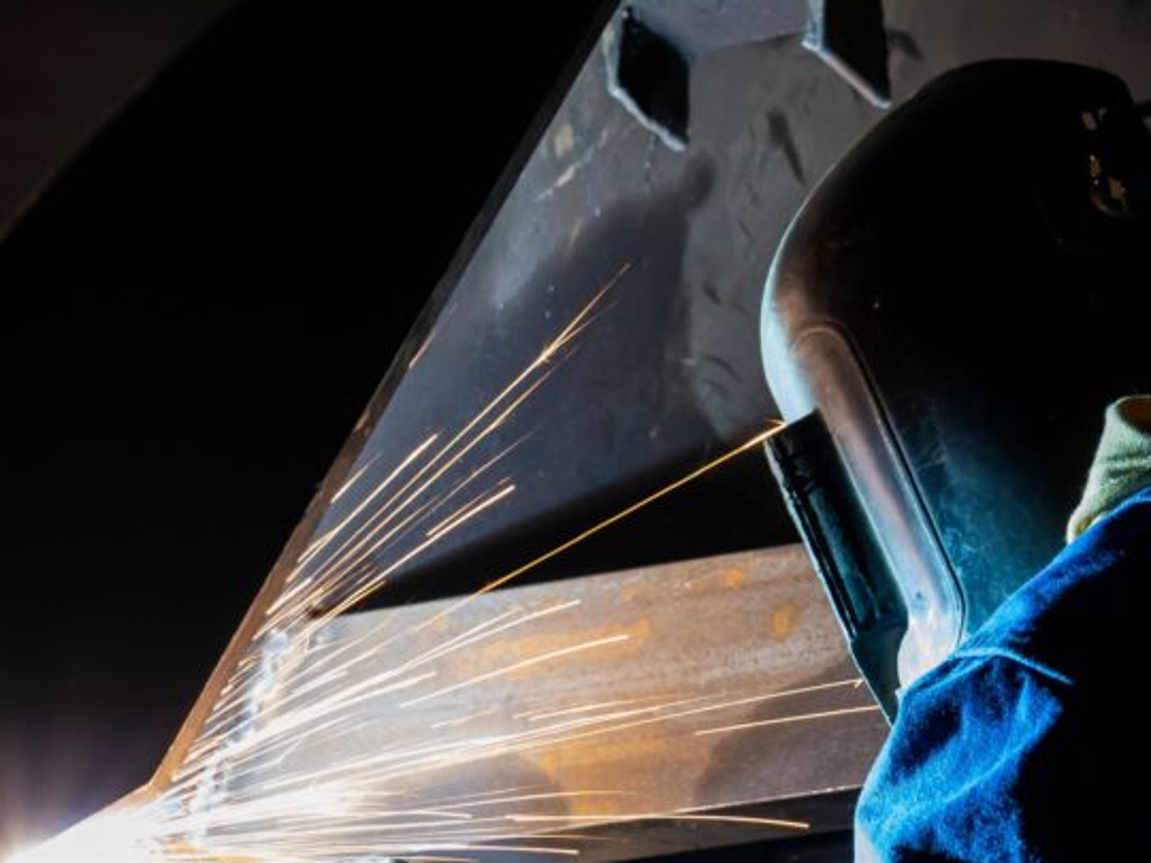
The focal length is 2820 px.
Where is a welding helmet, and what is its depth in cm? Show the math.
Pixel: (992, 337)
Endpoints: (825, 587), (1139, 114)
Size in the image = sqrt((1139 - 825)^2 + (587 - 114)^2) = 568 px
Physical size ≈ 27.0 cm
Distance = focal length * physical size / size in the image = 2820 * 27.0 / 568 = 134.0 cm
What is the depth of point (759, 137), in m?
1.69
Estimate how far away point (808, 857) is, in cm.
167.1
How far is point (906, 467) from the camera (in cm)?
134.6
